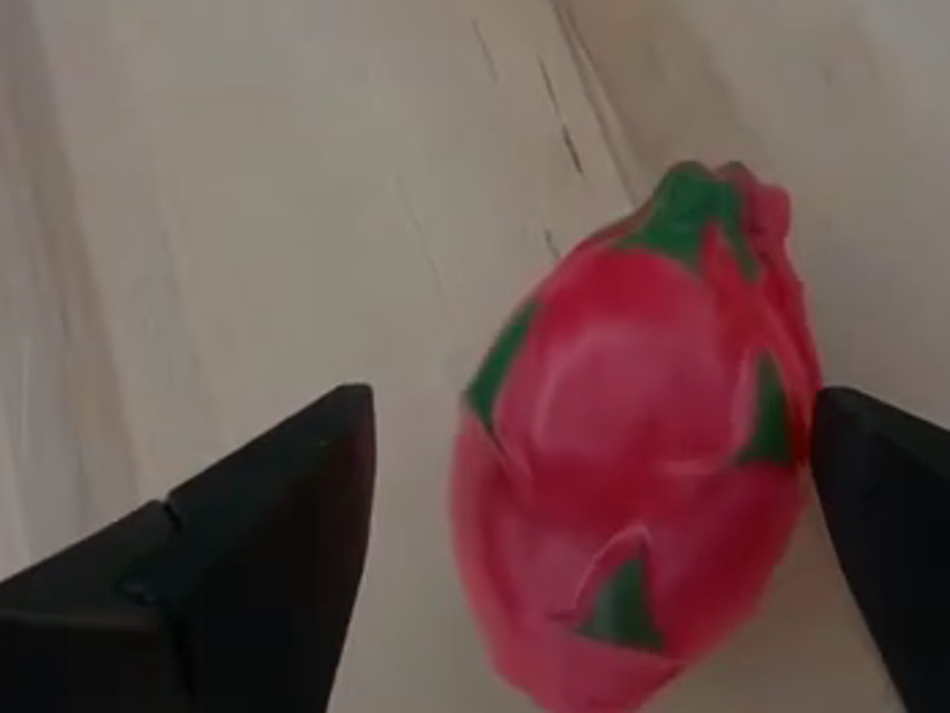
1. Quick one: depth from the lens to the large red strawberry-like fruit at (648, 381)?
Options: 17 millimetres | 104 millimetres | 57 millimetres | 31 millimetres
104 millimetres
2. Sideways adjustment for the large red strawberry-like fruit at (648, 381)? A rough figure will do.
right 5 millimetres
